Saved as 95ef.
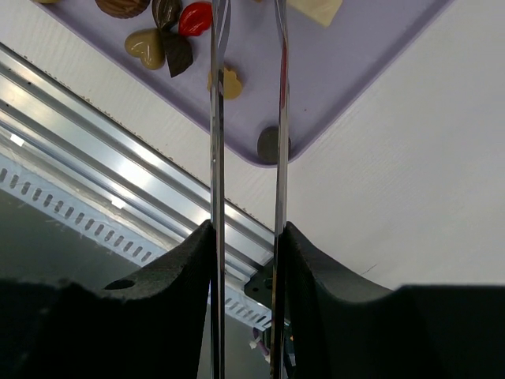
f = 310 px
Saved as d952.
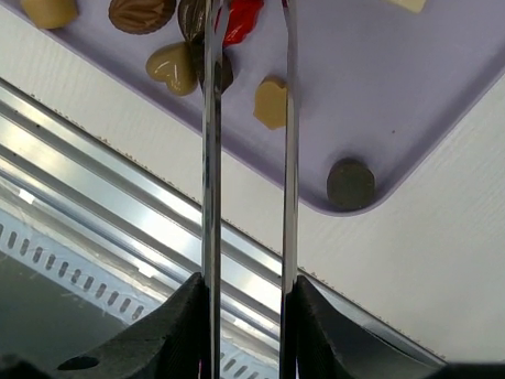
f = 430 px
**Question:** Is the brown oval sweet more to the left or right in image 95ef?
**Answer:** left

